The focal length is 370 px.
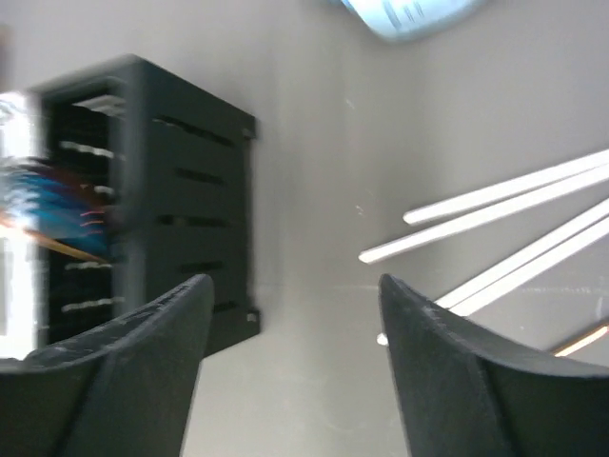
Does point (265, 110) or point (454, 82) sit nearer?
point (454, 82)

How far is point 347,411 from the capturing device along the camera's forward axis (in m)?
0.289

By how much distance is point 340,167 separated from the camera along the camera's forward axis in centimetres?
29.6

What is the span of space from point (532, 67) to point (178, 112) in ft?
0.763

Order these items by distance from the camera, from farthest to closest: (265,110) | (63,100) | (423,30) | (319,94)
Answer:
(265,110), (319,94), (423,30), (63,100)

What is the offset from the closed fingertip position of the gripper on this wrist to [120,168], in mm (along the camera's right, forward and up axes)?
(-103, 66, 57)

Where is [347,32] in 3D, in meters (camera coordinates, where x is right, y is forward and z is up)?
(0.035, 0.295, 0.158)

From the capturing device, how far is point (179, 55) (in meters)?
0.371

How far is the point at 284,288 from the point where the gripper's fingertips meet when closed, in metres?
0.168

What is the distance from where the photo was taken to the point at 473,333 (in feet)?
0.287

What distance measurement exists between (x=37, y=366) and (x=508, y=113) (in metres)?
0.277

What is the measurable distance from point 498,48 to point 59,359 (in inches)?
11.50

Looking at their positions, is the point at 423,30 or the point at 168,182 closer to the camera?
the point at 168,182

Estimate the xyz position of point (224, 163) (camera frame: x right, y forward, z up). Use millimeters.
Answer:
(-61, 284, 52)

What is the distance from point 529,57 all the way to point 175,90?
9.12 inches

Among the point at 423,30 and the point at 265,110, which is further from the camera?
the point at 265,110

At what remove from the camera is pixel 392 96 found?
0.279 metres

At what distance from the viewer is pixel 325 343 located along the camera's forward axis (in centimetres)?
29.8

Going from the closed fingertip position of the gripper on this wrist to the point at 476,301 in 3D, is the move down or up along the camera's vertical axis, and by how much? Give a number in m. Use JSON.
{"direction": "down", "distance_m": 0.027}

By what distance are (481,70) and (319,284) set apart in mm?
194

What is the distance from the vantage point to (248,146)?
1.058 feet

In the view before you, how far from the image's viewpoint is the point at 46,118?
25.2 centimetres

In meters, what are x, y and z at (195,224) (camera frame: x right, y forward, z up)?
(-0.074, 0.253, 0.005)

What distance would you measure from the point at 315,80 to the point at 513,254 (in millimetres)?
200

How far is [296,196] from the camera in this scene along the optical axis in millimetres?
312

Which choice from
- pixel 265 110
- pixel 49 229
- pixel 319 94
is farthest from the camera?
pixel 265 110

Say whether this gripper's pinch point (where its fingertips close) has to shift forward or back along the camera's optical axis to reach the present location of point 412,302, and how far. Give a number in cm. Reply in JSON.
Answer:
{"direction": "back", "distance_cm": 3.9}
